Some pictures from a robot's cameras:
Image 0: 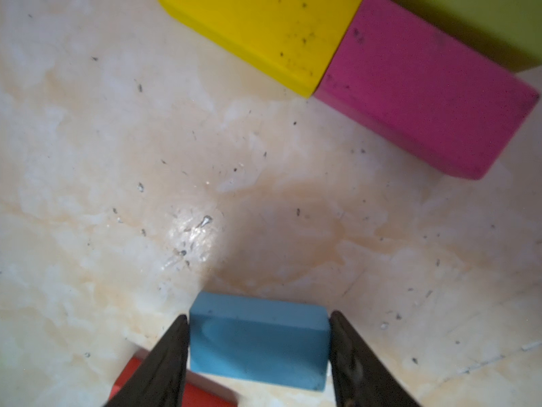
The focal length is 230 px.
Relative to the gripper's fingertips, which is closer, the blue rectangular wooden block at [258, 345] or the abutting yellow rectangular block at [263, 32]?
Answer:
blue rectangular wooden block
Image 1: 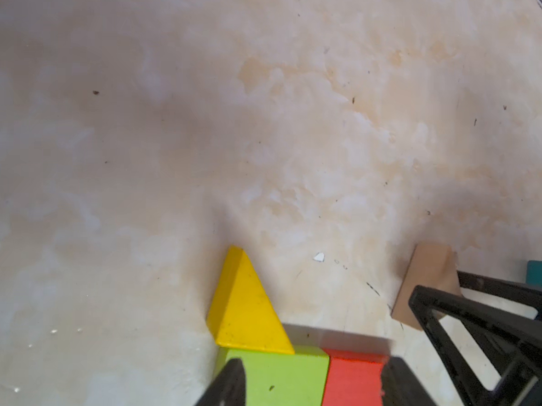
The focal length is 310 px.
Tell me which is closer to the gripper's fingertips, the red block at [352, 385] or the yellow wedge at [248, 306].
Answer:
yellow wedge
